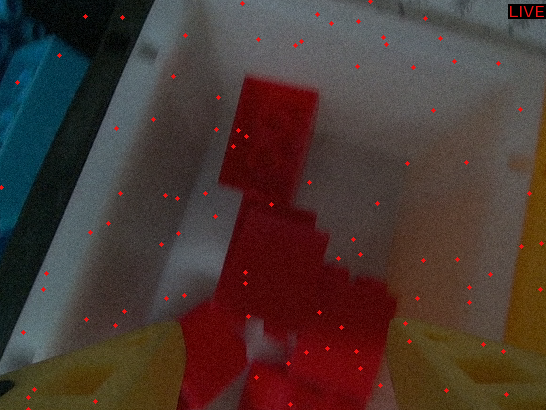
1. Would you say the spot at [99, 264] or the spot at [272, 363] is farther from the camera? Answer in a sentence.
The spot at [272, 363] is the farther one.
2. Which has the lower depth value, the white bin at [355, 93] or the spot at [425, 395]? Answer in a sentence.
The spot at [425, 395] sits closer.
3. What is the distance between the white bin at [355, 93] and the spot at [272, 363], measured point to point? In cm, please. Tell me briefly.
Estimated: 11.4 cm.
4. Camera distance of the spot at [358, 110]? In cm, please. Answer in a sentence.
It's about 15.3 cm away.
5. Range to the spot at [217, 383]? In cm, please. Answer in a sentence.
The depth is 14.1 cm.
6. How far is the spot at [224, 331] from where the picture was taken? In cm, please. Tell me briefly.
Approximately 14.7 cm.
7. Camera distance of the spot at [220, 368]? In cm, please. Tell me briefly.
14.3 cm from the camera.
